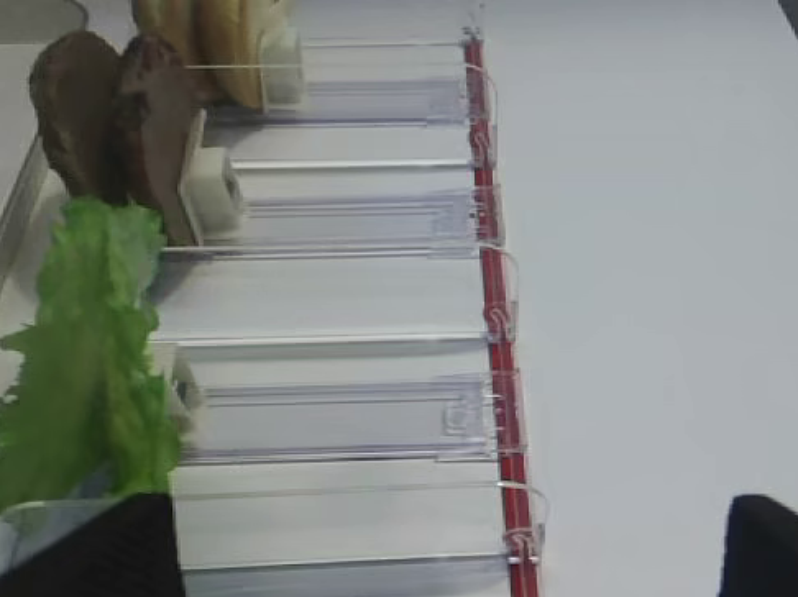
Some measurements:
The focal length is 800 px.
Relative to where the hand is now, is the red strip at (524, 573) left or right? Hmm, right.
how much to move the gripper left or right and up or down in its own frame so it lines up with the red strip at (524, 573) Move 0.026 metres to the right and 0.111 metres down.
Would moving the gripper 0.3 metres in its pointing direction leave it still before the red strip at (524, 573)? no
